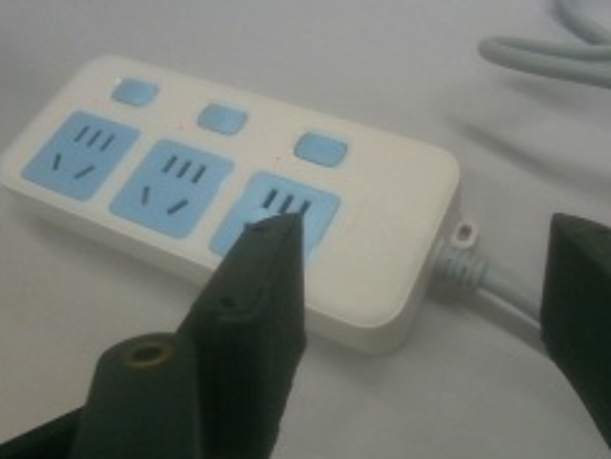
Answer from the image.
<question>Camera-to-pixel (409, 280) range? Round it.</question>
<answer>0.17 metres</answer>
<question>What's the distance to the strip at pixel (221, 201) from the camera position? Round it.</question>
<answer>0.19 metres</answer>
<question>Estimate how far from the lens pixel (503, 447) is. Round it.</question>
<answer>0.17 metres</answer>
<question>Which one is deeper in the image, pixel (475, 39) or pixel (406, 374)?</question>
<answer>pixel (475, 39)</answer>
